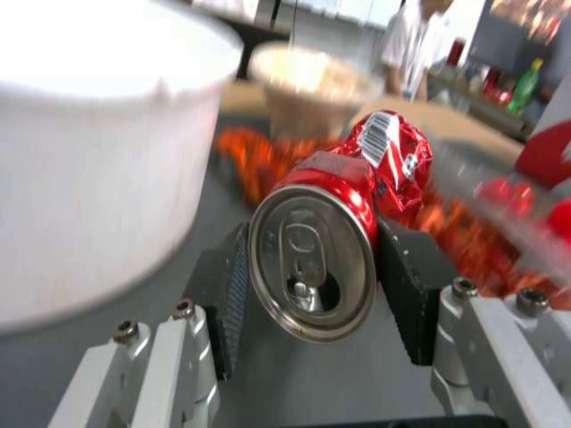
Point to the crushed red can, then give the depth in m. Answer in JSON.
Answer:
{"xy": [333, 220], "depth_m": 0.110}

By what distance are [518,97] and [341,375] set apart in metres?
1.600

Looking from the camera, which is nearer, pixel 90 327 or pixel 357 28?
pixel 90 327

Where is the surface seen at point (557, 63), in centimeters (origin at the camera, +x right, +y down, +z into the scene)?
(121.8, -51.4, 128.3)

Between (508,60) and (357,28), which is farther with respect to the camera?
(357,28)

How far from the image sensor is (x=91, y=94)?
83mm

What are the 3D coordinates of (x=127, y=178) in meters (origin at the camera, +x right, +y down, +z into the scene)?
(-0.062, -0.011, 0.113)

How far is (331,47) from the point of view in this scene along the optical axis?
2.735 m

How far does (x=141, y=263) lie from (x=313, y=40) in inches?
110.05

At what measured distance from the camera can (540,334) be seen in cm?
6.8

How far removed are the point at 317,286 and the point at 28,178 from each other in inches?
3.98

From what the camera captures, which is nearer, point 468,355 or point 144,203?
point 468,355

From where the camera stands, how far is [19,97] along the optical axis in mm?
72

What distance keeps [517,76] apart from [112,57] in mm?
1697

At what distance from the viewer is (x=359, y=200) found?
4.37 inches

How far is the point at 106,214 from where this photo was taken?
114mm

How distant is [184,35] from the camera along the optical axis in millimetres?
223

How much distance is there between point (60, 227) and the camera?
103 millimetres
